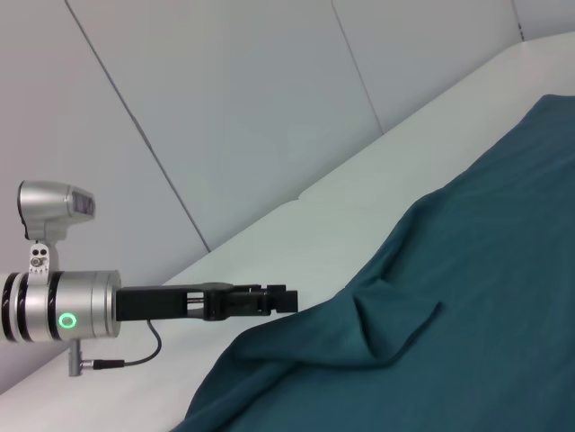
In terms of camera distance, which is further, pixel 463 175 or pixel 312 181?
pixel 312 181

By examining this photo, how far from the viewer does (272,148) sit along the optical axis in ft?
2.925

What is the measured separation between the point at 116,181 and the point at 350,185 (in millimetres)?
342

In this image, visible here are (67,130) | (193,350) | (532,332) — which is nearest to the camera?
(532,332)

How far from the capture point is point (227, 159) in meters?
0.859

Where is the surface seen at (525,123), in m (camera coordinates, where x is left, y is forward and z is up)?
(-0.299, 0.707, 0.122)

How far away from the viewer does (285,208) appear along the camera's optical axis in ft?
2.842

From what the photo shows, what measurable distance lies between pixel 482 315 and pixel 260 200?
52.7 centimetres

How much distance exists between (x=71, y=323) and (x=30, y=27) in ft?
1.469

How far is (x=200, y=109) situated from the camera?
0.825 meters

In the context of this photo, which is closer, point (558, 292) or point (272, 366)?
point (558, 292)

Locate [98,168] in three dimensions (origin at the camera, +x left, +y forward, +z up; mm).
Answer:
(273, 769, 70)

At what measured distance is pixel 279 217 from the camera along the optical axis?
83.8 centimetres

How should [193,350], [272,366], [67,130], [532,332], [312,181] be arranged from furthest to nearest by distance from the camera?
[312,181]
[67,130]
[193,350]
[272,366]
[532,332]

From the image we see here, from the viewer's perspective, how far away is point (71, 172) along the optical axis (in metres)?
0.754

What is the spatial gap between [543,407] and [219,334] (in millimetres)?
355

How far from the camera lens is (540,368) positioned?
34.9 cm

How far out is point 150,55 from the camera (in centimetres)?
77.8

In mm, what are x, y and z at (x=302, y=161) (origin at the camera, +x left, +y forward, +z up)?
(-16, 922, 96)

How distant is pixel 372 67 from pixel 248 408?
68.6cm

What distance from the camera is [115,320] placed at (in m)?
0.452

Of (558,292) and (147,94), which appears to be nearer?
(558,292)

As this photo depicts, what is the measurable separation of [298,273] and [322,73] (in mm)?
413
